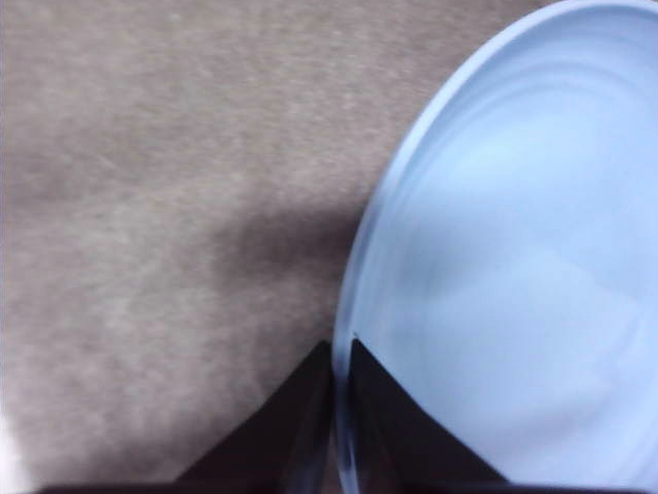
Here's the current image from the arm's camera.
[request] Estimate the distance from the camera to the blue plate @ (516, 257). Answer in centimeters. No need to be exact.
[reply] 14
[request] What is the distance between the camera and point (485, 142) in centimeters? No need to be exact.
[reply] 12
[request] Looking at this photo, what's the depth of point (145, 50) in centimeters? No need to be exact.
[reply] 13
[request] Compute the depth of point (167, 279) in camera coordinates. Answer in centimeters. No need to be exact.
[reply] 13
